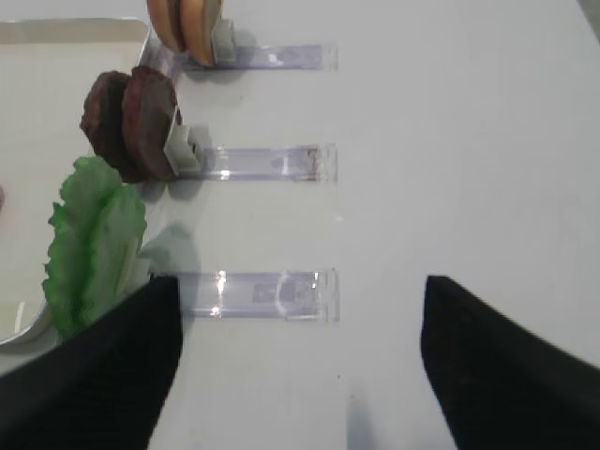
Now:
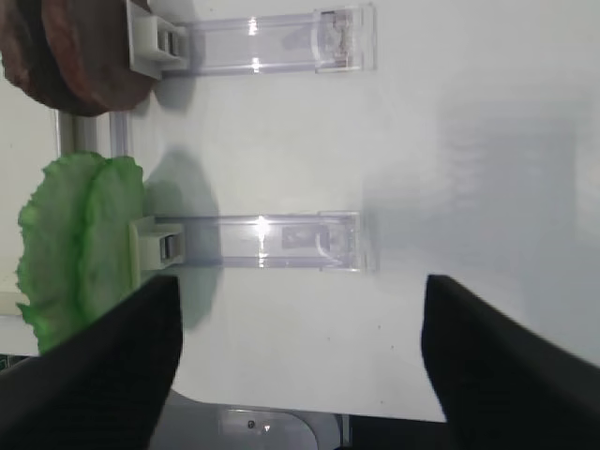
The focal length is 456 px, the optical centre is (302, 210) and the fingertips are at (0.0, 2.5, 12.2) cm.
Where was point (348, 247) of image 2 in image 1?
[312, 300]
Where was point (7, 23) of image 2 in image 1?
[97, 95]
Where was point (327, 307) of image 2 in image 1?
[289, 356]
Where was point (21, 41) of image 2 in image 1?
[101, 107]
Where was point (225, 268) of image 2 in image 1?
[197, 319]
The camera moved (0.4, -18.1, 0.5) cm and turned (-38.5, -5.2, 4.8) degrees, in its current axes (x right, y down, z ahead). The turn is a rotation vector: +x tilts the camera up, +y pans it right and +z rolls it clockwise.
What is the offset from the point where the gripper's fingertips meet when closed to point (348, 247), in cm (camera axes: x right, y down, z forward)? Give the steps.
Match in image 1: (312, 300)
Lens distortion: small
Corrected for the turn = (312, 300) rotated by (38.5, 5.2, -4.8) degrees = (353, -29)
Disparity in y = -29 - 247 = -276 px
Pixels from centre = -29 - 210 = -239 px
Depth = (focal length * move down - pixels from centre * move ahead) / disparity = (456 * (-18.1) - (-239) * 0.5) / (-276) = (-8253.6 - (-119.5)) / (-276) = -8134.1 / (-276) = 29.5 cm
Right of the camera = (x - centre x) * depth / focal length = (348 - 302) * 29.5 / 456 = 3.0 cm
Down from the camera = (y - centre y) * depth / focal length = (247 - 210) * 29.5 / 456 = 2.4 cm
Offset = (right, down, depth) - fingertips = (3.0, 2.4, 29.5) - (0.0, 2.5, 12.2) = (3.0, -0.1, 17.3) cm
Between the fingers? no
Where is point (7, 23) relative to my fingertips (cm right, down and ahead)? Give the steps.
Match in image 1: (97, 95)
Lens distortion: small
Corrected for the turn = (97, 95) rotated by (38.5, 5.2, -4.8) degrees = (20, -332)
Disparity in y = -332 - 23 = -355 px
Pixels from centre = -332 - 210 = -542 px
Depth = (focal length * move down - pixels from centre * move ahead) / disparity = (456 * (-18.1) - (-542) * 0.5) / (-355) = (-8253.6 - (-271)) / (-355) = -7982.6 / (-355) = 22.5 cm
Right of the camera = (x - centre x) * depth / focal length = (7 - 302) * 22.5 / 456 = -14.6 cm
Down from the camera = (y - centre y) * depth / focal length = (23 - 210) * 22.5 / 456 = -9.2 cm
Offset = (right, down, depth) - fingertips = (-14.6, -9.2, 22.5) - (0.0, 2.5, 12.2) = (-14.6, -11.7, 10.3) cm
Between the fingers? no
